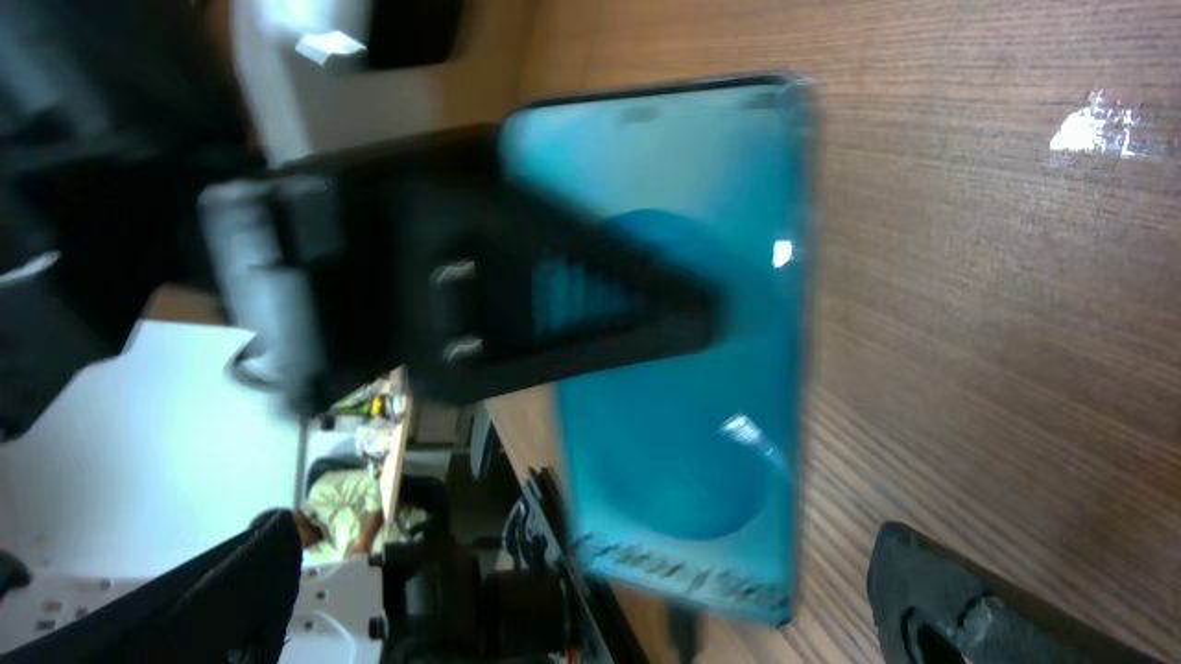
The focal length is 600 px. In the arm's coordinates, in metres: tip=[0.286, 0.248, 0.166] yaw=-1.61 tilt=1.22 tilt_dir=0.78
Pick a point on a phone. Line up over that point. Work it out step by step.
Phone: pixel (678, 159)
Where the gripper would land: (1139, 529)
Gap right in the picture ≈ 0.002 m
Gap up in the picture ≈ 0.074 m
Picture right, in the arm's axes = (cos(yaw), sin(yaw)) = (cos(-1.61), sin(-1.61)) = (-0.039, -0.999)
Picture up, in the arm's axes = (-sin(yaw), cos(yaw)) = (0.999, -0.039)
Move = gap right · picture right + gap up · picture up = 0.002 · (-0.039, -0.999) + 0.074 · (0.999, -0.039) = (0.074, -0.005) m
Goal = tip + move = (0.286, 0.248) + (0.074, -0.005) = (0.360, 0.243) m
Length of the move = √(0.074² + (-0.005)²) = 0.074 m
Lined up before the move (within 0.02 m)? 0.074 ≥ 0.02, so no
